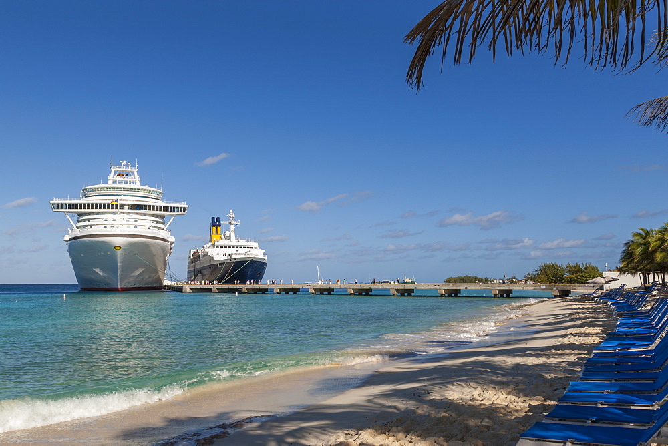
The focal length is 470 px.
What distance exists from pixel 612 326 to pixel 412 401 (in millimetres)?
8878

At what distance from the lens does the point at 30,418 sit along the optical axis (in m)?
6.65

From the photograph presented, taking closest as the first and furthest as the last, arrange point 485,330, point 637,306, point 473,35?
point 473,35 → point 637,306 → point 485,330

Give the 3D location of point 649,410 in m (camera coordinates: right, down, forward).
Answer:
(2.27, 1.35, 3.35)

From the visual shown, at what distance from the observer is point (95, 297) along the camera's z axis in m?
44.9

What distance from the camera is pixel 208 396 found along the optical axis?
7703 millimetres

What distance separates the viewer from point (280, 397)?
736cm

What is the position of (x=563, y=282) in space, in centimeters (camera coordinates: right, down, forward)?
(2853, 735, 5809)

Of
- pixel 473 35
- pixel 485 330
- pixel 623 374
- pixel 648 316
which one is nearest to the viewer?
pixel 473 35

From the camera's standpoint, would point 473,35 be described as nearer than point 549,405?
Yes

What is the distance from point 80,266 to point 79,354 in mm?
40952

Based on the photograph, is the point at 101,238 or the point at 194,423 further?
the point at 101,238

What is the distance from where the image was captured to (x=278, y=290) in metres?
67.8

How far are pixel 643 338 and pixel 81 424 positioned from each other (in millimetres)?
8087

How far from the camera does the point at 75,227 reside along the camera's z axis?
4884 centimetres

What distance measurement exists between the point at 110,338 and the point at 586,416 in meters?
16.3

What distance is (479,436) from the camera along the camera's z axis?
3.97 m

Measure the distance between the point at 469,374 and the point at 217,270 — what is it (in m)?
62.8

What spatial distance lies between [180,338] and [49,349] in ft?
13.0

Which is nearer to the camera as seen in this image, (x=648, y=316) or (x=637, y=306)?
(x=648, y=316)

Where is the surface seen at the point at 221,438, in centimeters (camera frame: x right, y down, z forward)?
(-123, 235, 509)

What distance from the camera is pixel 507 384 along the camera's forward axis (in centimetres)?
623

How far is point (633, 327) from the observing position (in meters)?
8.47
